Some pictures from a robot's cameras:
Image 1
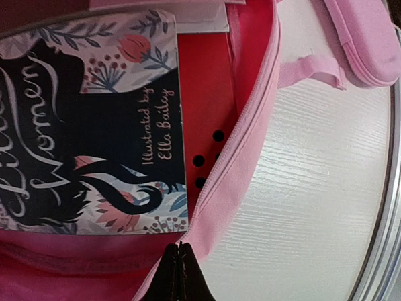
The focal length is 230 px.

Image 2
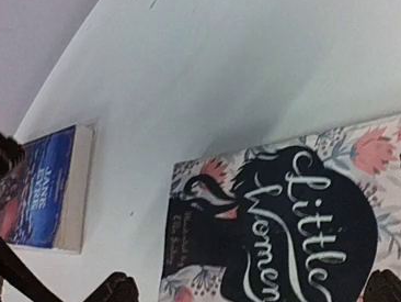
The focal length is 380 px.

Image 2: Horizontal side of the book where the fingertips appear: left
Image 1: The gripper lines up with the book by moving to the left.
